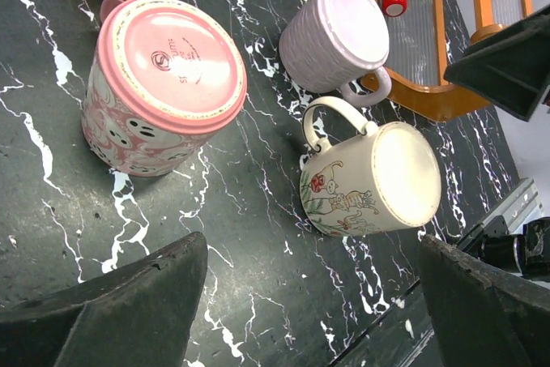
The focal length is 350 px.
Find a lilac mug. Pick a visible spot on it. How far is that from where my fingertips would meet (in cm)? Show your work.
Where the fingertips would meet: at (311, 239), depth: about 14.9 cm
Lilac mug: at (332, 40), depth: about 33.7 cm
Forward = object depth - fingertip depth = 33.7 - 14.9 = 18.8 cm
Right of the fingertips: about 1.7 cm
Down from the fingertips: about -16.9 cm
Straight-line distance = sqrt(forward^2 + right^2 + down^2) = sqrt(18.8^2 + 1.7^2 + (-16.9)^2) = 25.3 cm
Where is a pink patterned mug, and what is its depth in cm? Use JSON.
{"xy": [162, 85], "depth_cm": 19.5}
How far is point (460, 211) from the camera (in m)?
0.578
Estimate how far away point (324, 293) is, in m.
0.380
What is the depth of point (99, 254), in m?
0.260
